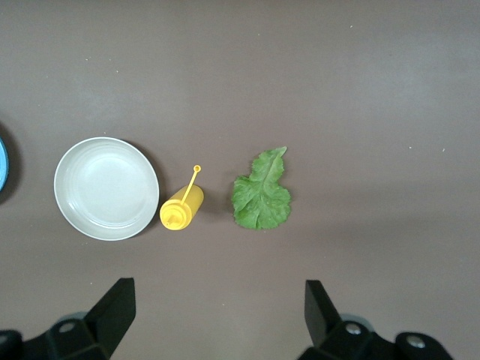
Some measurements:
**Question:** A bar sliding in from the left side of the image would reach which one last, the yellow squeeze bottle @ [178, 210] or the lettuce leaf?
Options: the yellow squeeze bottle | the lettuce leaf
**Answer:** the lettuce leaf

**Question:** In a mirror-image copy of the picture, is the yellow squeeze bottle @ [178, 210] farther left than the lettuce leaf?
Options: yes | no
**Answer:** no

